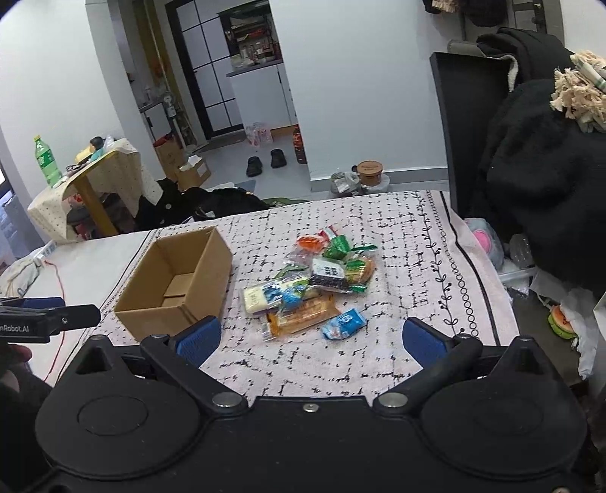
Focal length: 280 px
Q: distance camera the orange bar @ [303, 314]
In cm, please.
A: 40.5cm
Q: distance camera the spot at pixel [425, 112]
In cm, please.
A: 127.5cm
Q: distance camera the spot at pixel [356, 10]
In cm, please.
A: 96.0cm
Q: distance camera the pale yellow packet @ [260, 297]
In cm, please.
A: 42.9cm
Q: distance camera the blue packet @ [343, 323]
In cm, please.
A: 38.2cm
Q: distance camera the spot at pixel [235, 358]
In cm, please.
A: 34.0cm
Q: how far away is the spot at pixel [363, 176] from the camera in this shot
In cm, please.
A: 140.7cm
Q: how far between the spot at pixel [356, 10] and the pale yellow packet @ [260, 297]
In cm, please.
A: 134.2cm
